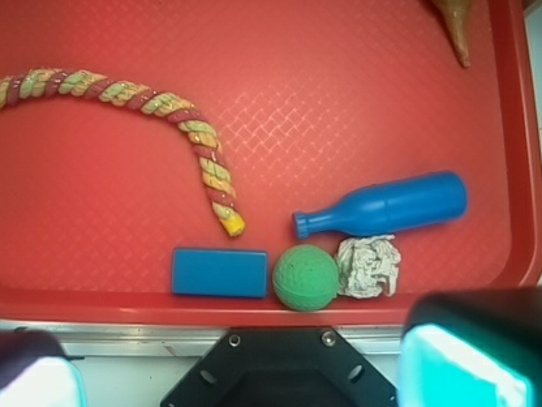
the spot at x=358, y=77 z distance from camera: 0.312m
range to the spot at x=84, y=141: 0.289m
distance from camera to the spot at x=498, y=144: 0.317m
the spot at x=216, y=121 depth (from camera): 0.300m
